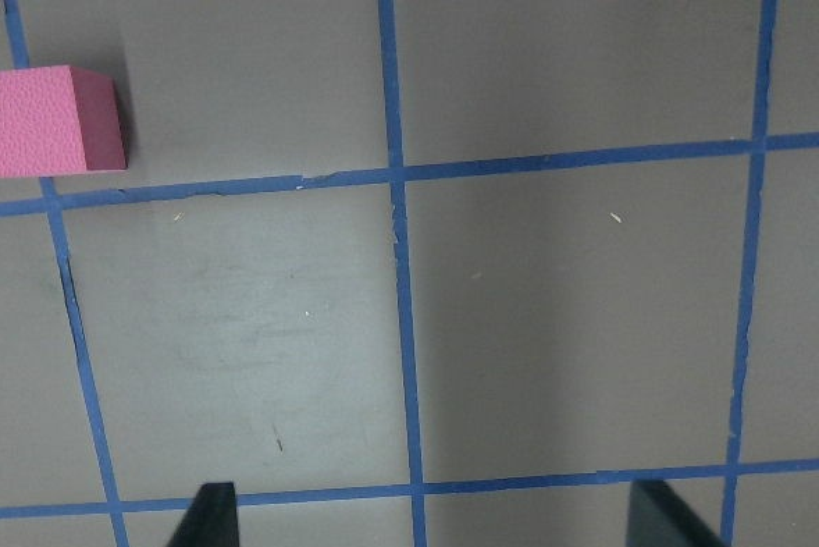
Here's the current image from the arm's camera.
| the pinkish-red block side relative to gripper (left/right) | Left. |
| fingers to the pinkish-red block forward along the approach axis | 9.2 inches. |
